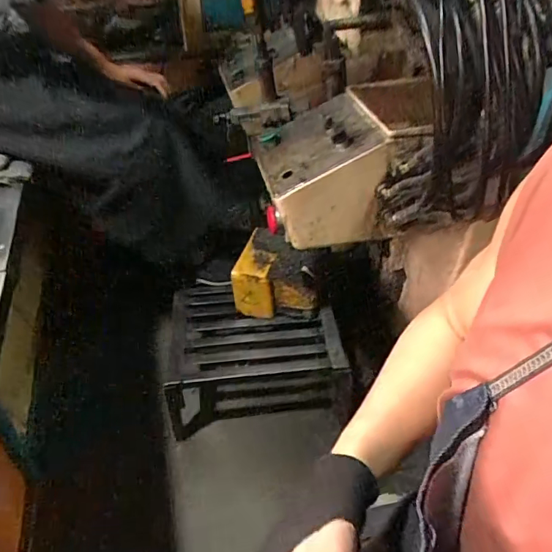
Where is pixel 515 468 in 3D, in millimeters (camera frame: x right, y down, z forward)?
(127, 102, 254)

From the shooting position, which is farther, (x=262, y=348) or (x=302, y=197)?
(x=262, y=348)

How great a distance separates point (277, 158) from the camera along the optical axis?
2.995 ft

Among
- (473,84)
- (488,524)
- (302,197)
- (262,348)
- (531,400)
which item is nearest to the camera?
(531,400)

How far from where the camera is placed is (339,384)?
58.05 inches

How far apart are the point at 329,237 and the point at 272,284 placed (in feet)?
1.293

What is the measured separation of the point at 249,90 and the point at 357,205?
0.607m

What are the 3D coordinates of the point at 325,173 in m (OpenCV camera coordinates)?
(0.087, -0.180, 0.838)

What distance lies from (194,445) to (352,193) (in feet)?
2.869

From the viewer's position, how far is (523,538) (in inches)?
9.91

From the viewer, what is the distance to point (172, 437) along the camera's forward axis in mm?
1325

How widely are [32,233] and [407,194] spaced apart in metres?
0.875

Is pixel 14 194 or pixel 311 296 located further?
pixel 311 296

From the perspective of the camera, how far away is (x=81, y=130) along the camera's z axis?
1074 mm

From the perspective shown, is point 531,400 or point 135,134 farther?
point 135,134

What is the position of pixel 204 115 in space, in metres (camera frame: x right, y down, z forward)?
(-0.181, -0.403, 1.204)

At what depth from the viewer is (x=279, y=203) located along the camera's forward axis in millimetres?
844

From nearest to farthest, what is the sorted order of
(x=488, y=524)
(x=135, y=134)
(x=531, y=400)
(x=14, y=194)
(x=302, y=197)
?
(x=531, y=400)
(x=488, y=524)
(x=302, y=197)
(x=14, y=194)
(x=135, y=134)

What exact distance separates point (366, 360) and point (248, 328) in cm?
36.2

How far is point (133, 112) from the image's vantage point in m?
1.063

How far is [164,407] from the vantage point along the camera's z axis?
4.237ft

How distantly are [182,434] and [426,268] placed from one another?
2.623ft

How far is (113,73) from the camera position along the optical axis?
50.22 inches
